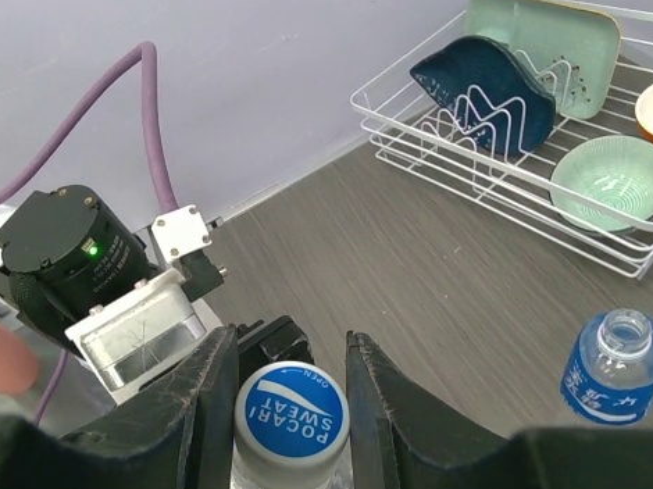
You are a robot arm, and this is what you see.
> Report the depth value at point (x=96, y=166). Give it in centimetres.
73.1
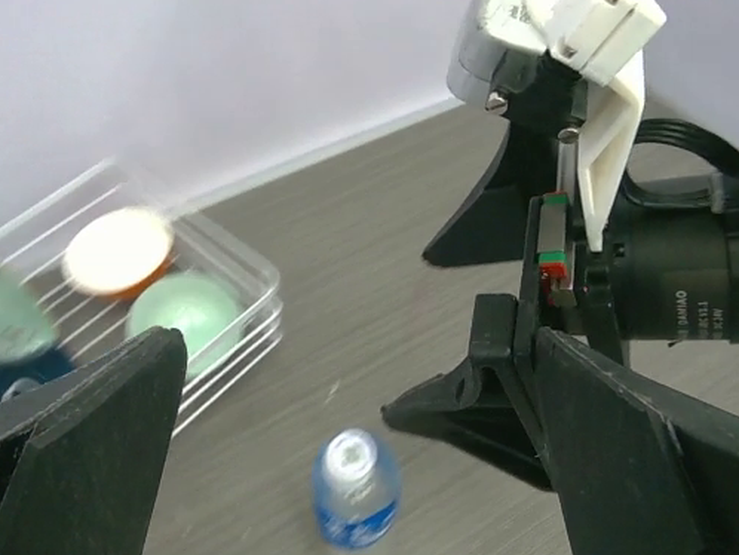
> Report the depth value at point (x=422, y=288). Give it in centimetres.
69.7
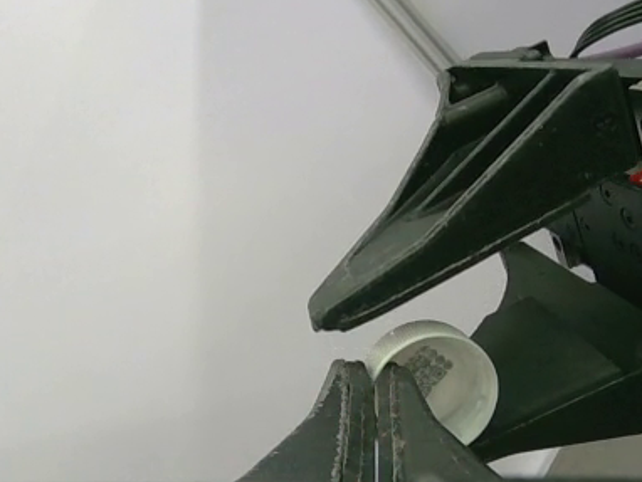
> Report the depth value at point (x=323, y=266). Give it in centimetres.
78.8
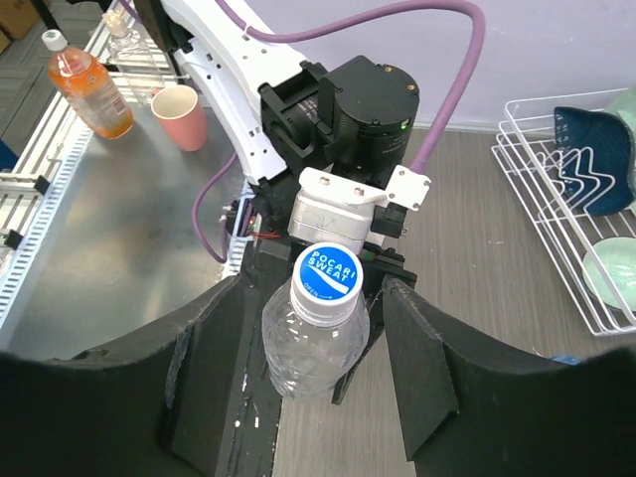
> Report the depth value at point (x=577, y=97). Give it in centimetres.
74.0
